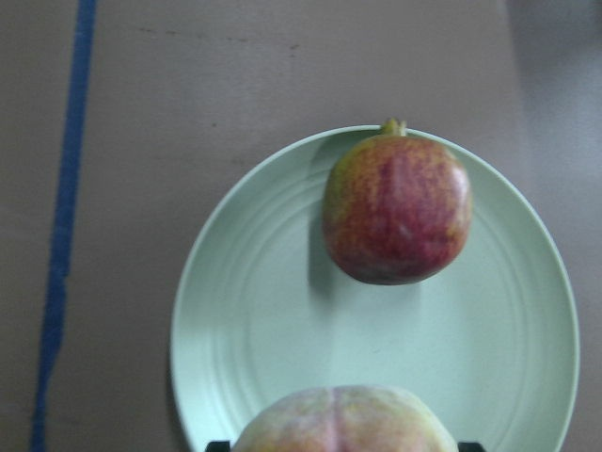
[INFO] distance between the red-green crowned fruit at (398, 204) and the pale green plate at (480, 338): 0.123 m
[INFO] camera range to the red-green crowned fruit at (398, 204): 0.195 m
[INFO] required jaw opening for the red-green crowned fruit at (398, 204): 0.078 m
